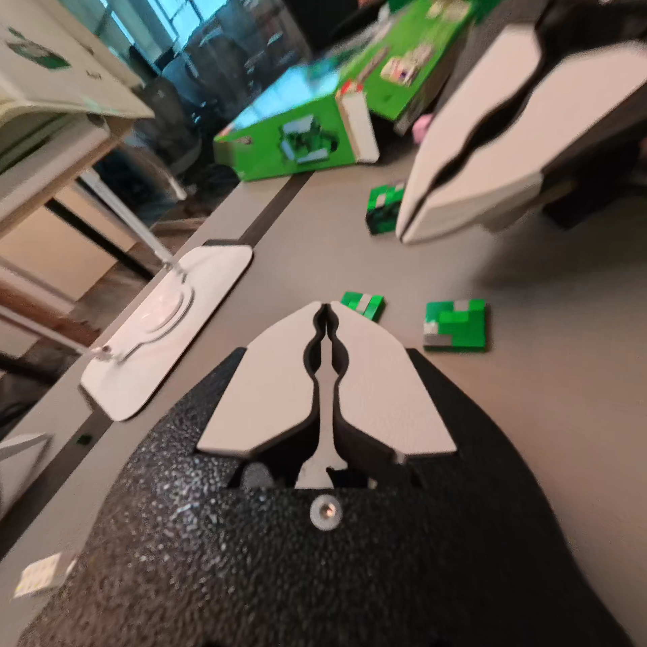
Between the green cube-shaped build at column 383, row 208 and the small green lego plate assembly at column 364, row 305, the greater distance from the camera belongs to the green cube-shaped build.
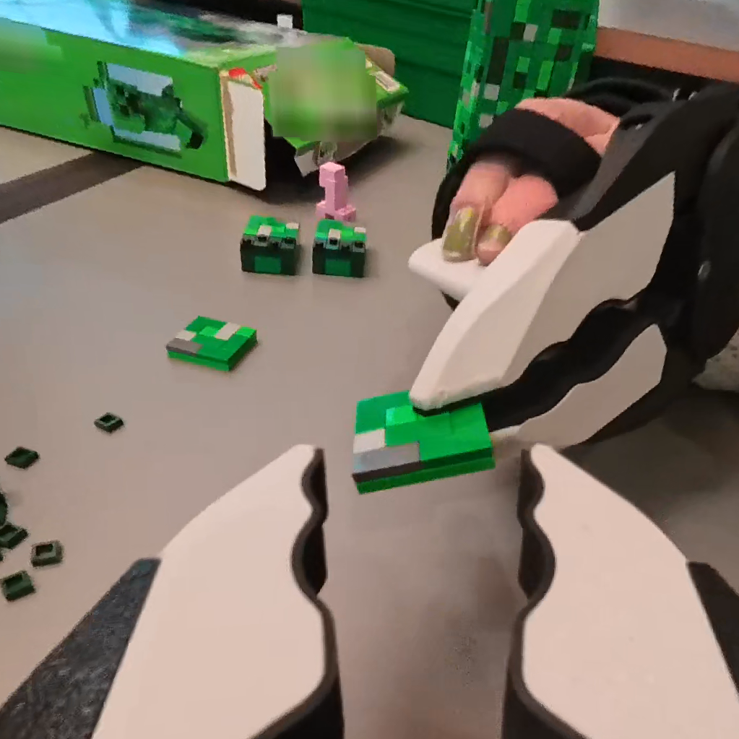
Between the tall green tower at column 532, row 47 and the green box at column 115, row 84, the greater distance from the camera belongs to the green box.
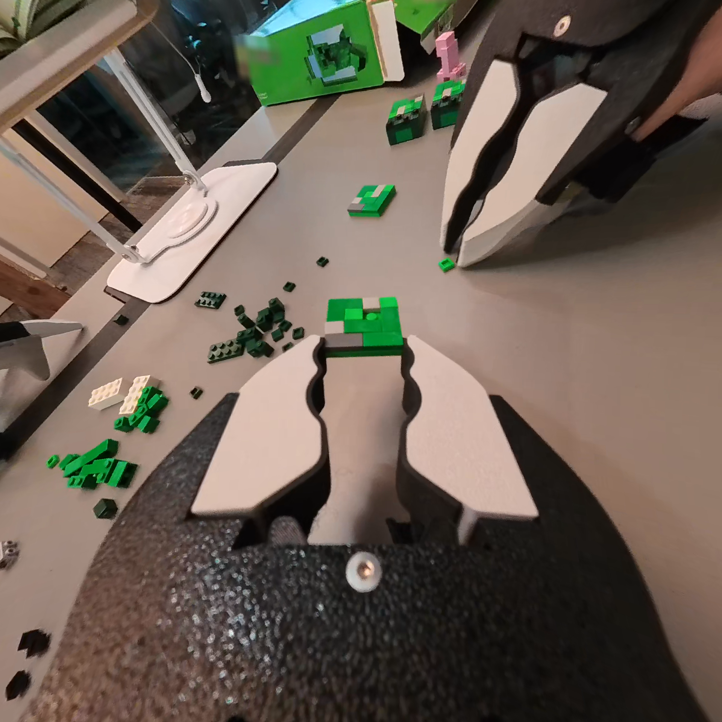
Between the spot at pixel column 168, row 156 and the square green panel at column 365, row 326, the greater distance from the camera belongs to the spot at pixel column 168, row 156.
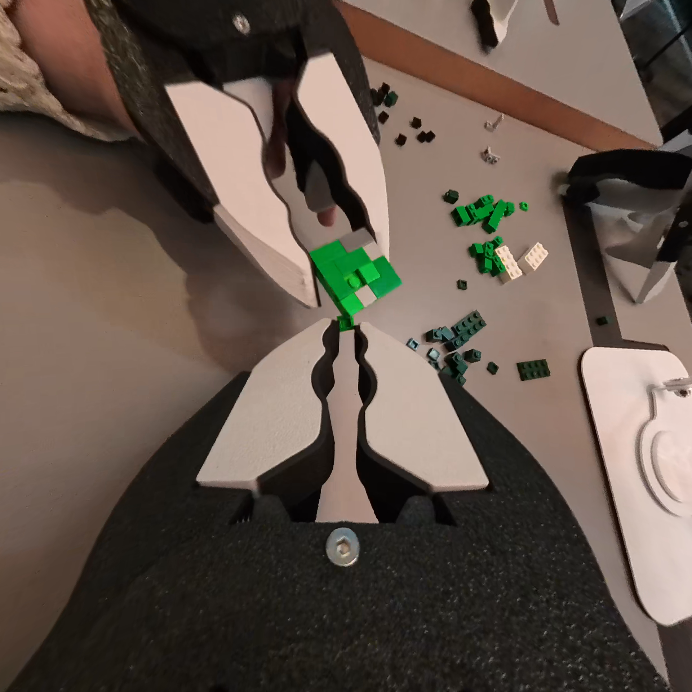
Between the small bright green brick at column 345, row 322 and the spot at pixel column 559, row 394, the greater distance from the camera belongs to the spot at pixel column 559, row 394.
